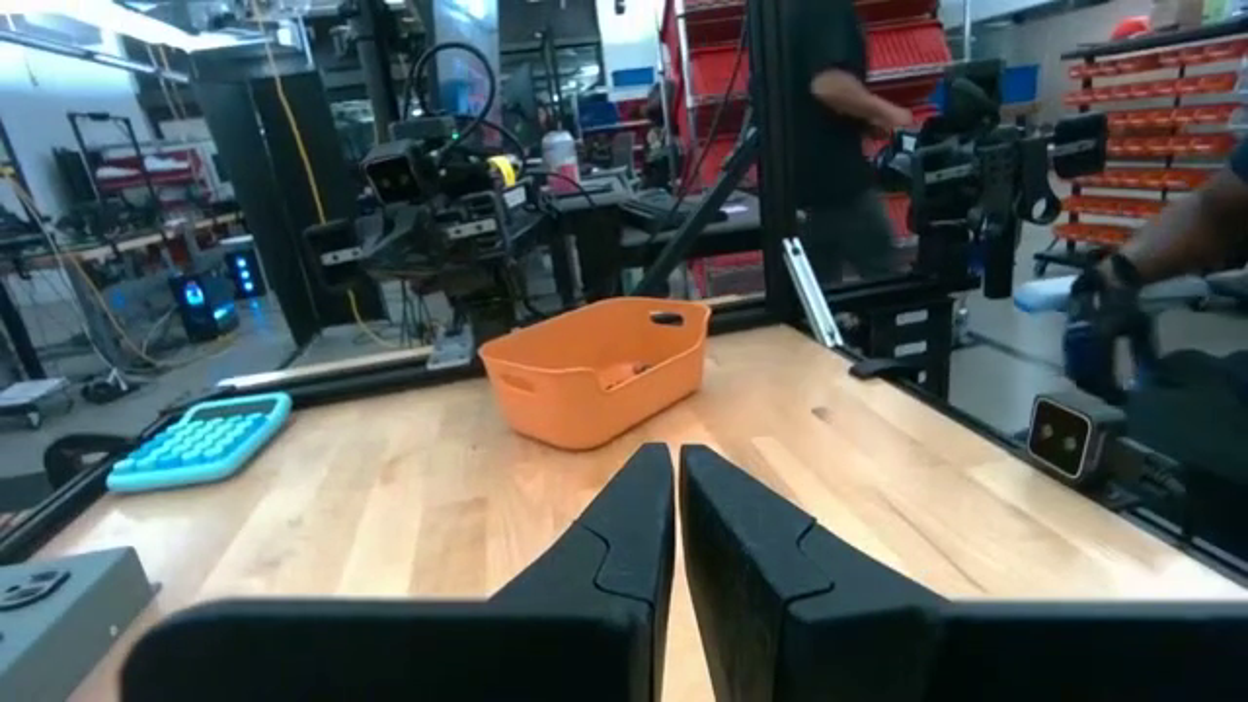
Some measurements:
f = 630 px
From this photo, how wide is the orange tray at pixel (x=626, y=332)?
21.0 centimeters.
